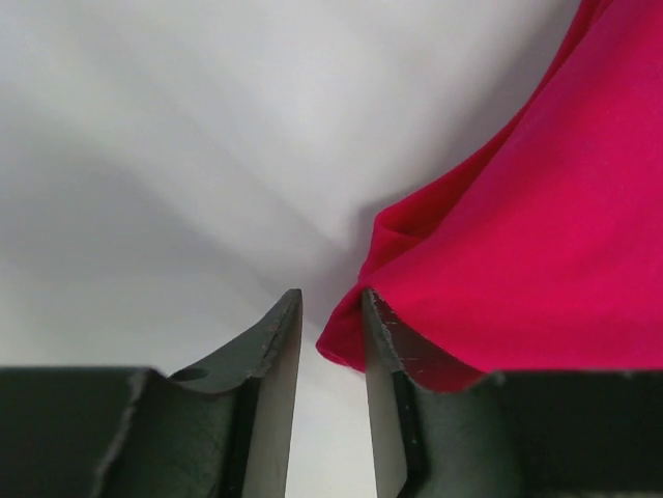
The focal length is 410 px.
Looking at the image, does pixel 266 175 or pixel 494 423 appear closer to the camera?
pixel 494 423

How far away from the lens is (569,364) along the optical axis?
0.526 ft

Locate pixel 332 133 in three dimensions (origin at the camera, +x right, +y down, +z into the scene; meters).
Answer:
(-0.001, -0.045, 0.152)

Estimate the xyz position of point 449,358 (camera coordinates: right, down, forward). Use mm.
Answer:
(24, 23, 86)

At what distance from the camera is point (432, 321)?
0.480ft

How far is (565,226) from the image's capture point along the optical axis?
13.7cm

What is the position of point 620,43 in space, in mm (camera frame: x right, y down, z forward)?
(87, -64, 122)

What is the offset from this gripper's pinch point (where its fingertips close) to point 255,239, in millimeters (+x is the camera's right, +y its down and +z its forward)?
(-29, -23, 7)

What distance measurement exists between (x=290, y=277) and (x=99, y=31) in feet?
0.352

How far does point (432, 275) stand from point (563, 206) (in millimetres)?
49

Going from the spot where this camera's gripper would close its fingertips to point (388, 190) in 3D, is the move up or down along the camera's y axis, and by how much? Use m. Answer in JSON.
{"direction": "up", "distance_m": 0.042}

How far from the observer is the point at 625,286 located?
0.153m

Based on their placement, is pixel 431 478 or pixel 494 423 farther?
pixel 431 478

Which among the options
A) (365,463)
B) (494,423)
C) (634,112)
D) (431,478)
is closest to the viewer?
(494,423)

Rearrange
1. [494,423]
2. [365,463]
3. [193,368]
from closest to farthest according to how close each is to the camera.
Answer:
[494,423] → [193,368] → [365,463]

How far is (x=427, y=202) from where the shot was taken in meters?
0.158

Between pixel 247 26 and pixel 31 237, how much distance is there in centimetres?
10.8

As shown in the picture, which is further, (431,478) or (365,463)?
(365,463)

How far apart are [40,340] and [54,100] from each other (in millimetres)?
89

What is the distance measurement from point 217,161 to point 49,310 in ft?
0.280

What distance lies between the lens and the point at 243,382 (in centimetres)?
6.8

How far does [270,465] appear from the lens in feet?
0.251

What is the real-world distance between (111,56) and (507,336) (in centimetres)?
17.3

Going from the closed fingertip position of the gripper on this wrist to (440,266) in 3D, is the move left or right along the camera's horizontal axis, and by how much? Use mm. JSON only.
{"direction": "right", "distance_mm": 38}

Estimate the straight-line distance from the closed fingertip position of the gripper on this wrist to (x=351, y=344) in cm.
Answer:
1.9

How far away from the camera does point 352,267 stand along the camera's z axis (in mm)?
165

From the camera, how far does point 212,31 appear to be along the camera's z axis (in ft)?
0.454
